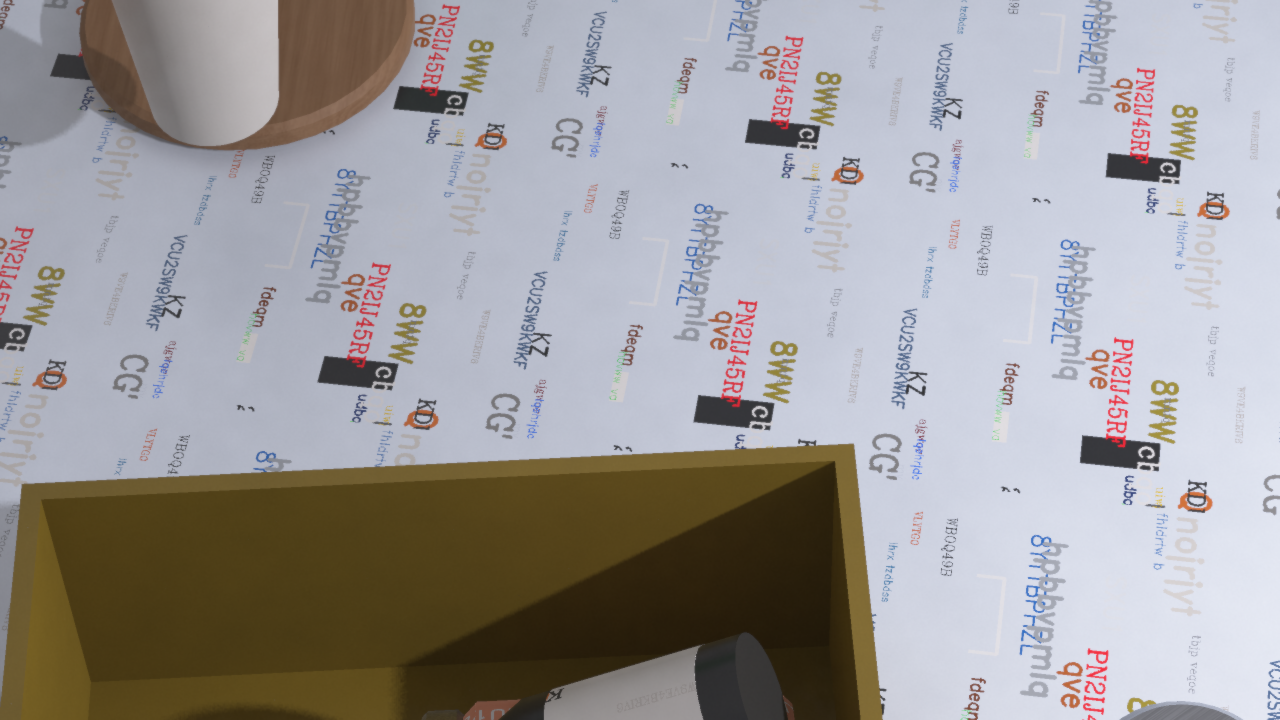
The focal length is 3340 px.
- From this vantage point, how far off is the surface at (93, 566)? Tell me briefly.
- Roughly 1.23m from the viewpoint.
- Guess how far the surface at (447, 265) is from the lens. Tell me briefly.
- Roughly 1.42m from the viewpoint.
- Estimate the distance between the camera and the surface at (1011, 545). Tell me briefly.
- The surface at (1011, 545) sits about 1.32m away.
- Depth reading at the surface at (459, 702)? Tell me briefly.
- I'd say 1.28m.
